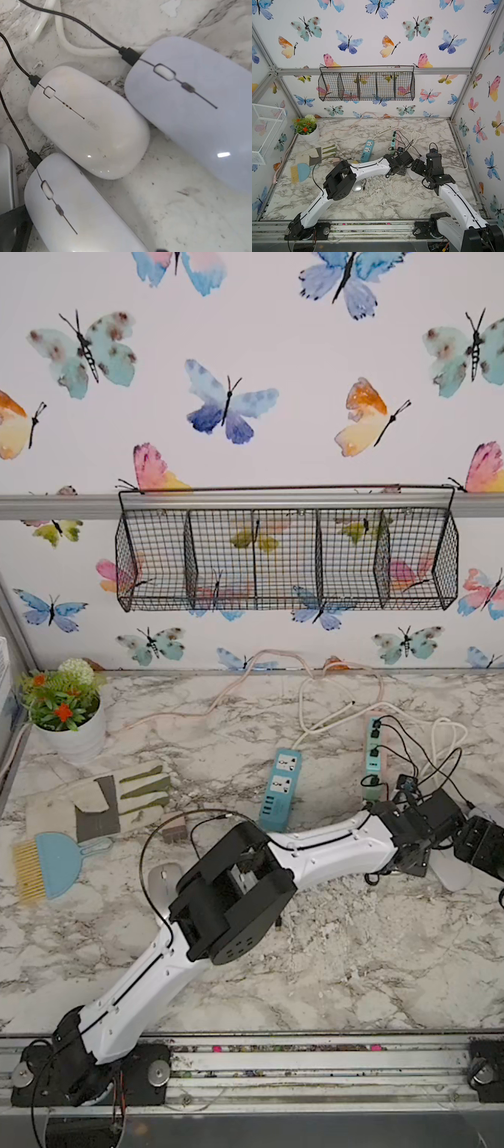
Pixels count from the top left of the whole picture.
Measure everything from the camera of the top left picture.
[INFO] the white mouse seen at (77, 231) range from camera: 6.4 in
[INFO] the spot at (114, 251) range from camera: 6.2 in
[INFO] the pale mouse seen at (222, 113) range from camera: 6.4 in
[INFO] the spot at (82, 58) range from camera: 8.5 in
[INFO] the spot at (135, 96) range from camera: 6.8 in
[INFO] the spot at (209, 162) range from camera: 6.4 in
